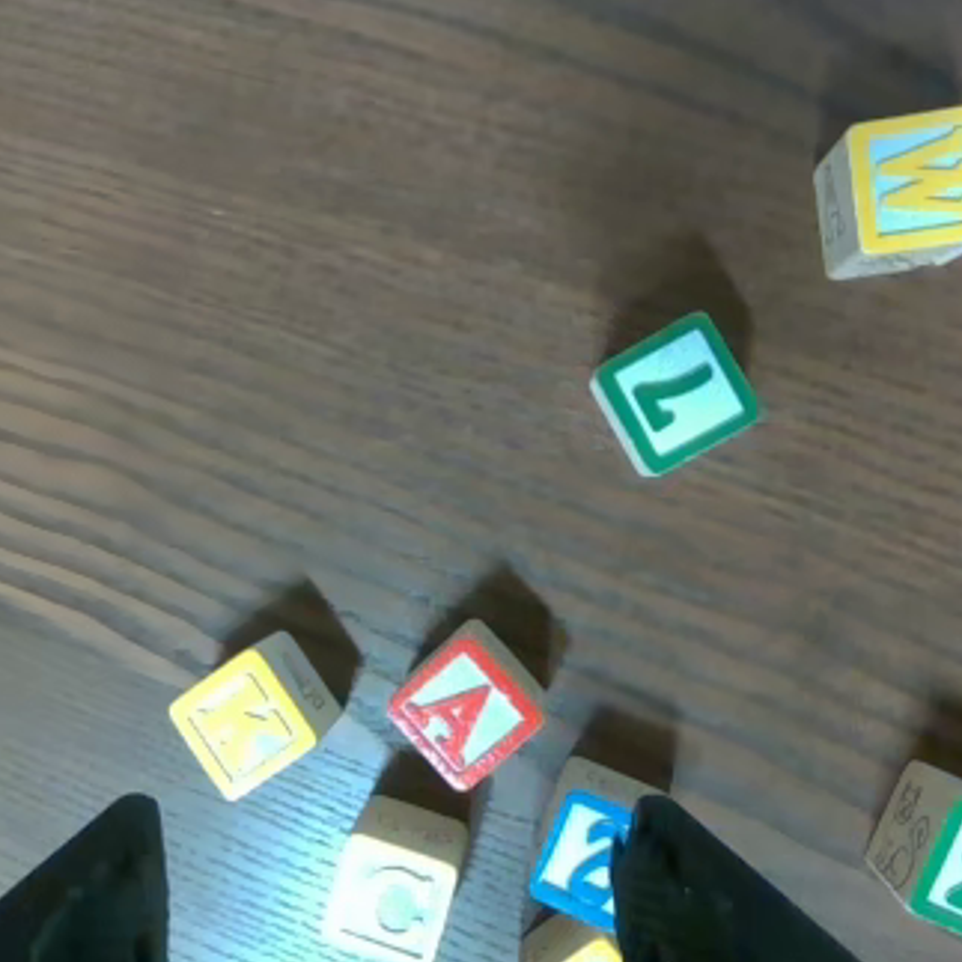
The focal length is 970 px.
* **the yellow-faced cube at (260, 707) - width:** 38 millimeters
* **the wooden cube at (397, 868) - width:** 30 millimeters
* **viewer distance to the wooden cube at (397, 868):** 244 millimeters
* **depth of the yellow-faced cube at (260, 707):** 249 millimeters
